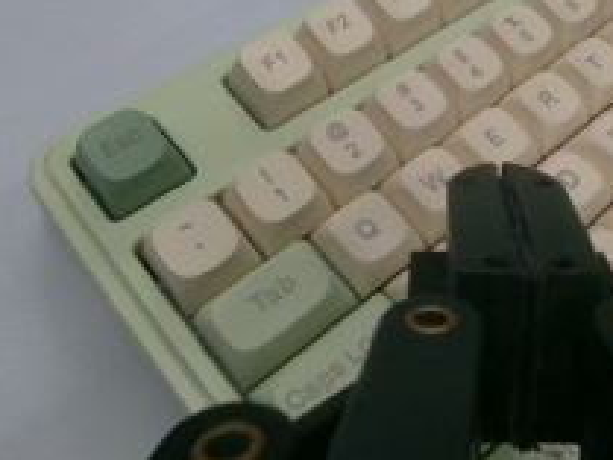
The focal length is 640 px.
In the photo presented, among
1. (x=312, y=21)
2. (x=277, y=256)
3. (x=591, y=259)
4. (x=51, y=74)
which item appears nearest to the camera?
(x=591, y=259)

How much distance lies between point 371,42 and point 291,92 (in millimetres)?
24

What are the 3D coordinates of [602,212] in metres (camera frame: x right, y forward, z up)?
(0.067, 0.135, 0.004)

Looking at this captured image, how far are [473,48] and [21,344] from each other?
0.127 meters

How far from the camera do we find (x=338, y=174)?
0.137 meters

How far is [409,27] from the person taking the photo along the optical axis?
0.157 metres

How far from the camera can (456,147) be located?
142 millimetres

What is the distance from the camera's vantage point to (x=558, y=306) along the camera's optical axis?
7.1cm

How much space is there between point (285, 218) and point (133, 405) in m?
0.056

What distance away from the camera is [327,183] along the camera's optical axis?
0.140 metres

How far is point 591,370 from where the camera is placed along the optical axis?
0.067 metres

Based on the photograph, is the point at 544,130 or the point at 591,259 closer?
the point at 591,259

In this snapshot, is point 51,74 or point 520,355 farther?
point 51,74

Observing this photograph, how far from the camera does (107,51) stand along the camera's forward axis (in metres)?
0.210

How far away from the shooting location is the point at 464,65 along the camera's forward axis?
0.148m

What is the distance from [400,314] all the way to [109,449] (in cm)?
9.8

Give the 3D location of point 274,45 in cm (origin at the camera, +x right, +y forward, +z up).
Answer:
(-0.7, 15.0, 4.3)

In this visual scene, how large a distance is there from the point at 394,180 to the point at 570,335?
0.071 m

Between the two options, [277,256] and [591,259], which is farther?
[277,256]

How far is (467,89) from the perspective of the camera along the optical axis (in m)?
0.146

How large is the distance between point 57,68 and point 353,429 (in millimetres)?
182

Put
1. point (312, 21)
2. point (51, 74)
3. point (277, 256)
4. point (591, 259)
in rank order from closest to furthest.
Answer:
1. point (591, 259)
2. point (277, 256)
3. point (312, 21)
4. point (51, 74)

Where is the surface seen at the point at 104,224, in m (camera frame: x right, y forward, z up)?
(-0.041, 0.142, 0.002)
